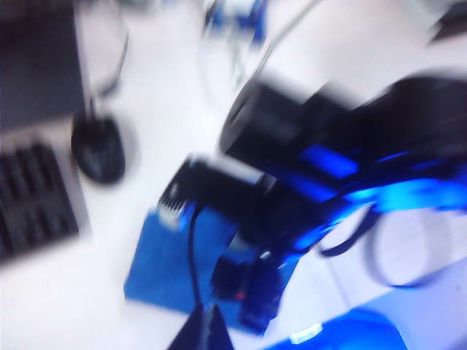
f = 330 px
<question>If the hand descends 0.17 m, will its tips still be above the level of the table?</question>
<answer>yes</answer>
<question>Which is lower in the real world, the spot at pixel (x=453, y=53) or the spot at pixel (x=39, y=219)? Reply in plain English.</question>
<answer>It's the spot at pixel (x=453, y=53).</answer>
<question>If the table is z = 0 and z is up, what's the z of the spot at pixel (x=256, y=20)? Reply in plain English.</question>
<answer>It's 0.020 m up.</answer>
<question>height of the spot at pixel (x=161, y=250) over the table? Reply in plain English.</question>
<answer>It's 0.022 m up.</answer>
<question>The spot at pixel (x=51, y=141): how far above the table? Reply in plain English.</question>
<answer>It's 0.000 m up.</answer>
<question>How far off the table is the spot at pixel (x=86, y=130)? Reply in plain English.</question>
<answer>Its height is 0.029 m.</answer>
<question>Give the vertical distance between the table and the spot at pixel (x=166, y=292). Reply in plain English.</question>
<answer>It's 0.016 m up.</answer>
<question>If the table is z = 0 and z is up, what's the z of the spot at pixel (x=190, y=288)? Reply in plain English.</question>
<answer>Its height is 0.015 m.</answer>
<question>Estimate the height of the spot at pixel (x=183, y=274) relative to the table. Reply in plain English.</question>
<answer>Its height is 0.017 m.</answer>
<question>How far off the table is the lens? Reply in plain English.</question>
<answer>The camera is at 0.431 m.</answer>
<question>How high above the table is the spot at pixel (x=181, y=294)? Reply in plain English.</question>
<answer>It's 0.015 m up.</answer>
